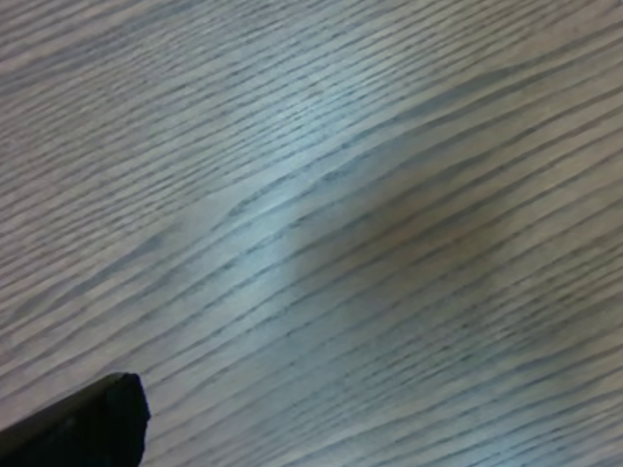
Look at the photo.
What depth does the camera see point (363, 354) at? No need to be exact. 25 centimetres
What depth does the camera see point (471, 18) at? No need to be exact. 22 centimetres
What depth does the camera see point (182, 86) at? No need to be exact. 24 centimetres
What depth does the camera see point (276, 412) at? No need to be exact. 26 centimetres
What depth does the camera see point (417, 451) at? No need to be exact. 25 centimetres
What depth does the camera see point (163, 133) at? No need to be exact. 25 centimetres
